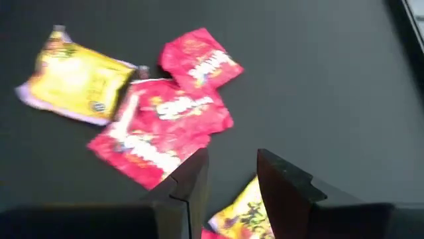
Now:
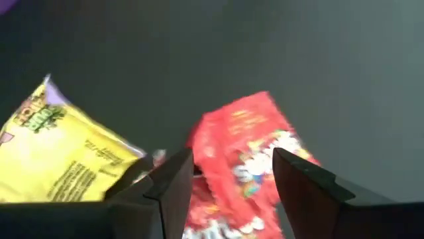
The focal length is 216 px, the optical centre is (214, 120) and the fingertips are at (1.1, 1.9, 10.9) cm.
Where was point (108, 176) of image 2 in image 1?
[117, 81]
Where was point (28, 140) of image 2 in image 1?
[59, 65]
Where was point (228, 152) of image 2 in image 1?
[185, 64]
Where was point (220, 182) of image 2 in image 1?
[183, 79]
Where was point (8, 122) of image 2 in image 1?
[41, 54]
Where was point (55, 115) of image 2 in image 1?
[71, 50]
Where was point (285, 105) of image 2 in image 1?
[218, 35]
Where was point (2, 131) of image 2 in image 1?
[39, 60]
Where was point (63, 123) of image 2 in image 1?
[79, 55]
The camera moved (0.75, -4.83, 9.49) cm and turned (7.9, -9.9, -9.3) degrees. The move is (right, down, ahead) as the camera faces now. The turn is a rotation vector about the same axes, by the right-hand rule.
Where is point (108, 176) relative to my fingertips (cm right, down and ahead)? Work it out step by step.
Match in image 1: (117, 81)
Lens distortion: small
Without the rotation = (117, 81) rotated by (-7.9, 9.9, 9.3) degrees = (165, 101)
Parallax in y = 101 - 176 = -75 px
Pixels from centre = 101 - 120 = -19 px
Depth = (focal length * move down - pixels from centre * move ahead) / parallax = (216 * (-4.83) - (-19) * 9.49) / (-75) = (-1043.28 - (-180.31)) / (-75) = -862.97 / (-75) = 11.5 cm
Right of the camera = (x - centre x) * depth / focal length = (108 - 214) * 11.5 / 216 = -5.6 cm
Down from the camera = (y - centre y) * depth / focal length = (176 - 120) * 11.5 / 216 = 3.0 cm
Offset = (right, down, depth) - fingertips = (-5.6, 3.0, 11.5) - (1.1, 1.9, 10.9) = (-6.7, 1.1, 0.6) cm
Between the fingers? no
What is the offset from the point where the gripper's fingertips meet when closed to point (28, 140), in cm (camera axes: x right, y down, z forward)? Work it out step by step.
Match in image 1: (59, 65)
Lens distortion: small
Without the rotation = (59, 65) rotated by (-7.9, 9.9, 9.3) degrees = (120, 81)
Parallax in x = 120 - 28 = 92 px
Pixels from centre = 120 - 214 = -94 px
Depth = (focal length * move right - pixels from centre * move ahead) / parallax = (216 * 0.75 - (-94) * 9.49) / 92 = (162 - (-892.06)) / 92 = 1054.06 / 92 = 11.5 cm
Right of the camera: about -10.1 cm
Down from the camera: about 1.1 cm
Offset = (right, down, depth) - fingertips = (-10.1, 1.1, 11.5) - (1.1, 1.9, 10.9) = (-11.2, -0.8, 0.6) cm
Between the fingers? no
